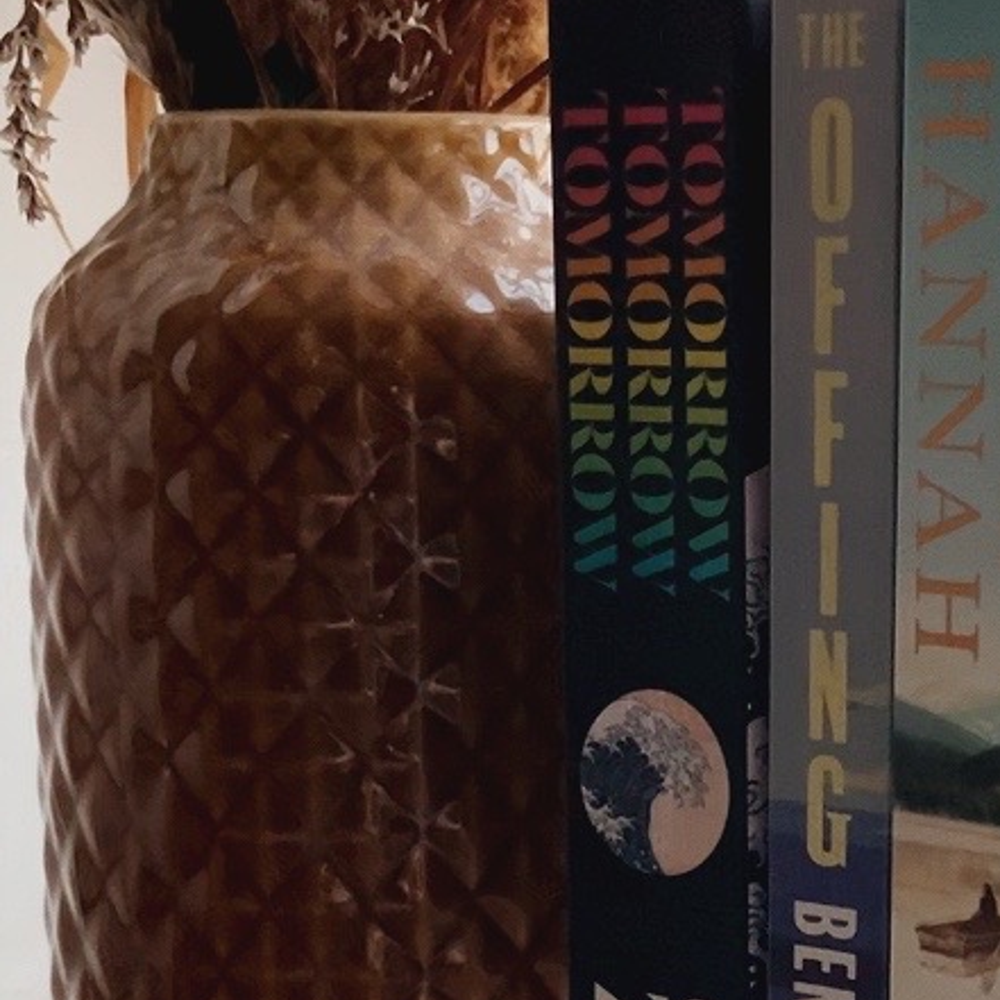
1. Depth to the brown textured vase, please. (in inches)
20.9
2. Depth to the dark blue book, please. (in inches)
19.0
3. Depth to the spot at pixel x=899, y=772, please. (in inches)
18.2
